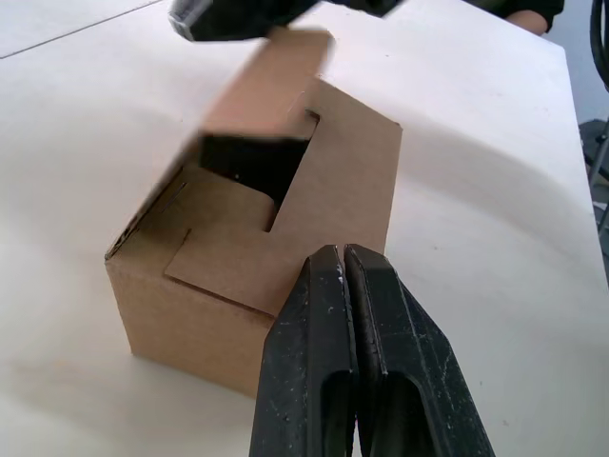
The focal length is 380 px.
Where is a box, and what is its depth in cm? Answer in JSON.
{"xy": [226, 205], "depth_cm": 10.2}
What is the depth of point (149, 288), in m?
0.088
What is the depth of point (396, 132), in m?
0.150
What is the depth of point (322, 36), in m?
0.117
